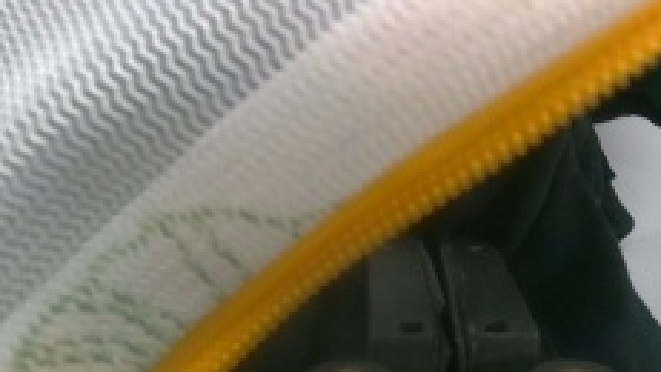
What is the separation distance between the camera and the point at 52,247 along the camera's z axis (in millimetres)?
68

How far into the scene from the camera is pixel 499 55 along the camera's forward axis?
62 millimetres

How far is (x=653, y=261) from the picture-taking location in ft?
0.56

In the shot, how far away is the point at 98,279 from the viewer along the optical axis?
6.6 cm

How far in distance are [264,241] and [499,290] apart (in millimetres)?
38

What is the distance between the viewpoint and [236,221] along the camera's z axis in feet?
0.21

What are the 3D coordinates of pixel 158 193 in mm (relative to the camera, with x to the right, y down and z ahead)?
(-17, 1, 65)

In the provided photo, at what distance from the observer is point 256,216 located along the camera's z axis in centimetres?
6.5

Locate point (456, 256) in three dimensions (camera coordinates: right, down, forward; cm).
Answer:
(2.0, 1.1, 9.7)

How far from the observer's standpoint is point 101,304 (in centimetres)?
6.6

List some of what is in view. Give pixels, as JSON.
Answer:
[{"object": "black garment", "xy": [593, 247]}]

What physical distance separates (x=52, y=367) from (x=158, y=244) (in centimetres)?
1.8

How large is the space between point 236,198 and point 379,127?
0.02 m

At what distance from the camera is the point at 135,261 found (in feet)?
0.21
